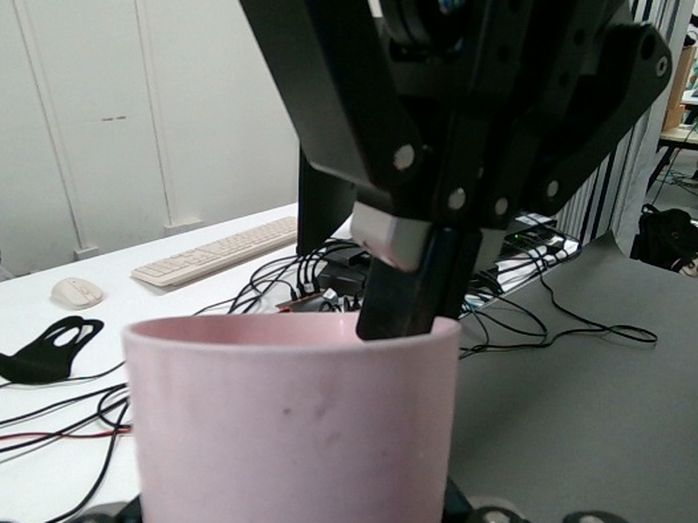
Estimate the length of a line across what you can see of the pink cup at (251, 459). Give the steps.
True size ≈ 5.8 cm
Edge pixels: (138, 459), (447, 459)
Apparent size = 447 - 138 = 309 px
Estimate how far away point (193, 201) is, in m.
2.371
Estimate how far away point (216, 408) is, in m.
0.079
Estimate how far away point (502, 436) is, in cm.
62.7
